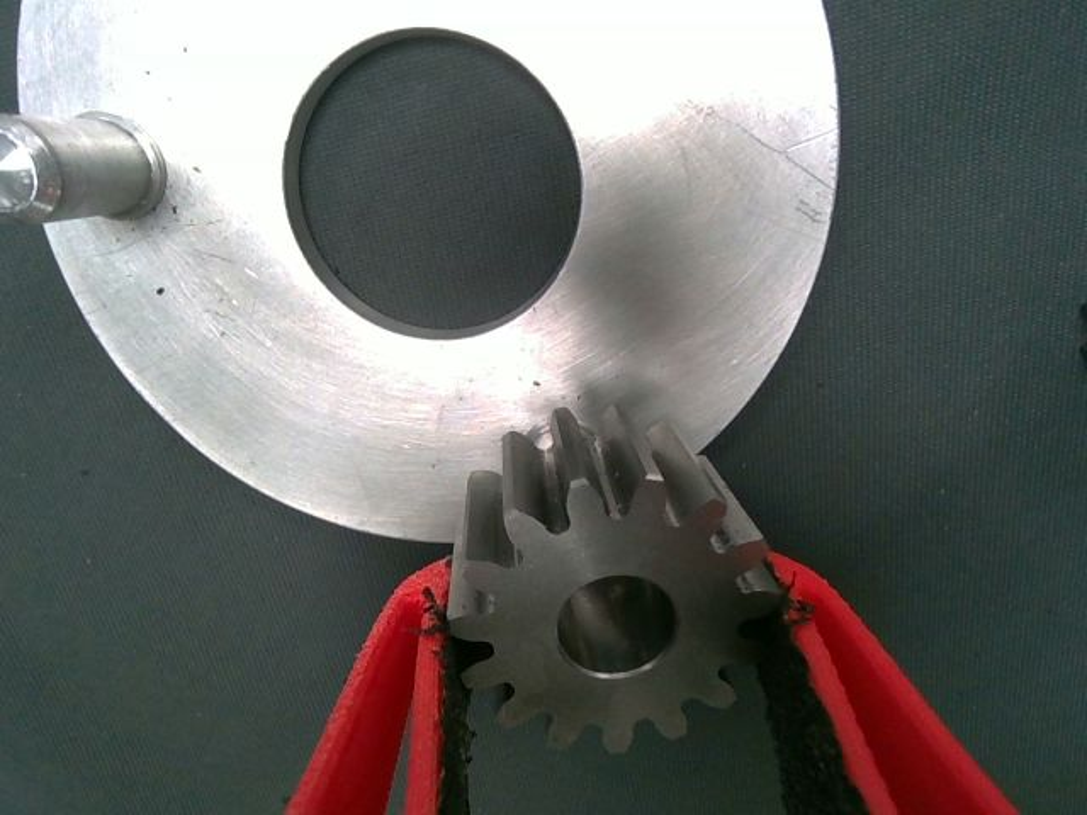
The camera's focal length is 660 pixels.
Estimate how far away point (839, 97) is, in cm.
11.2
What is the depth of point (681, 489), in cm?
8.2
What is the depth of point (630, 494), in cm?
7.7
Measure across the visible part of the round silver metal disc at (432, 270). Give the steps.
True size ≈ 13.3 cm
Edge pixels: (63, 270), (816, 270)
Apparent size = 816 − 63 = 753 px
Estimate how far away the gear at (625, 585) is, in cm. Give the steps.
True size ≈ 3.8 cm
Edge pixels: (456, 549), (760, 614)
Apparent size = √((760 − 456)² + (614 − 549)²) = 311 px
Distance from the camera = focal length × true size ÷ apparent size = 660 × 3.8 ÷ 311 = 8.1 cm
